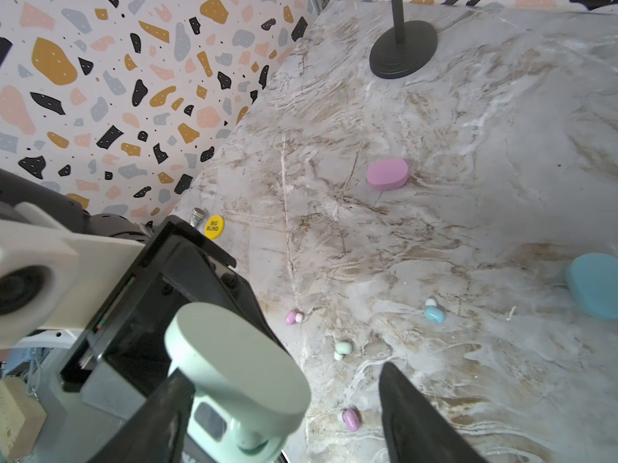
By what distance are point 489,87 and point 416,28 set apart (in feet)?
0.590

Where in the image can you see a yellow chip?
[214,227]

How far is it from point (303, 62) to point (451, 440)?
69.0cm

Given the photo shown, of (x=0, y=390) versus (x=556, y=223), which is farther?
(x=0, y=390)

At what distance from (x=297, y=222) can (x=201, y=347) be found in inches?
15.07

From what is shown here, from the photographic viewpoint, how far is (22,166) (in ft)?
1.458

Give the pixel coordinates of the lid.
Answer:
(241,360)

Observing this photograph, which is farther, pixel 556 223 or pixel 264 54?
pixel 264 54

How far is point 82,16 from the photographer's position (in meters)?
0.412

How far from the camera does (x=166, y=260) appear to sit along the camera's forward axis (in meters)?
0.131

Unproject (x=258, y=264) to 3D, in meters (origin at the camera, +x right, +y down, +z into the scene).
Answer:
(-0.094, 0.056, 0.464)

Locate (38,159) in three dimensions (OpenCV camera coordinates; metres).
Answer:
(-0.526, -0.129, 0.455)

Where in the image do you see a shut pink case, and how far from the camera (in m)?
[387, 172], 0.402 m

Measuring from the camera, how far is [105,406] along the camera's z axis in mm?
109

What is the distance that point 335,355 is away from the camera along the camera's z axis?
0.354 m

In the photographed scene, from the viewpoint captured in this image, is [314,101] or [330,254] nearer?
[330,254]

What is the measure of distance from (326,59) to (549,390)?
62.0 centimetres

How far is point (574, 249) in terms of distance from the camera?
31.1 cm

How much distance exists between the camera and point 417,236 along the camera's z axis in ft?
1.237

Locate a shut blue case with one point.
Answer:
[605,287]

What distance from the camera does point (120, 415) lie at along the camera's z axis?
10.8cm
